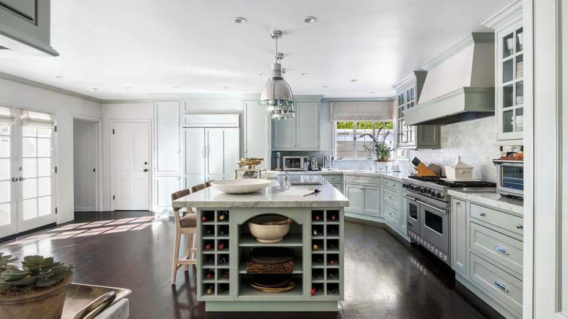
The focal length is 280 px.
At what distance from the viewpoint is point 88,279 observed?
9.48 feet

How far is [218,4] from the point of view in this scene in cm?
238

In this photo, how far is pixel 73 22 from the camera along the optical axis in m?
2.68

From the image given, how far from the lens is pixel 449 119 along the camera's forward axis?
12.3 ft

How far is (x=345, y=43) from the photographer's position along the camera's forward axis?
10.5 ft

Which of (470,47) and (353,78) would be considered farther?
(353,78)

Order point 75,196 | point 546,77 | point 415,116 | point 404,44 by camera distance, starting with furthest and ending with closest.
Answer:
point 75,196
point 415,116
point 404,44
point 546,77

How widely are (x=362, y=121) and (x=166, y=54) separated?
4.23 metres

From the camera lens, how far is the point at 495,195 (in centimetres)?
249

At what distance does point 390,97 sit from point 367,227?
2987 millimetres

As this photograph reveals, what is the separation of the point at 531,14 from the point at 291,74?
3743mm

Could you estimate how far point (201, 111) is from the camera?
583cm

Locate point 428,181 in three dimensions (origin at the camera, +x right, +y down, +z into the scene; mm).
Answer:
(1744, 265, 3424)

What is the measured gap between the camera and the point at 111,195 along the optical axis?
6320 mm

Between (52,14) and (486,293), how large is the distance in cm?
445

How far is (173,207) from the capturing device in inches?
101

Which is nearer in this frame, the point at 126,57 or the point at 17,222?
the point at 126,57

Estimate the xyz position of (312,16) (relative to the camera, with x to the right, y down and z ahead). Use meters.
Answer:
(0.25, -1.30, 2.58)

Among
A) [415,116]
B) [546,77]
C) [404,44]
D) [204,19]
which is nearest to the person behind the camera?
[546,77]

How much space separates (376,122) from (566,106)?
580cm

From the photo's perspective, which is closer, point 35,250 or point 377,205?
point 35,250

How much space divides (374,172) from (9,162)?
601 cm

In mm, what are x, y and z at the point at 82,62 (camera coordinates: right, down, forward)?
(-2705, -1299, 3803)
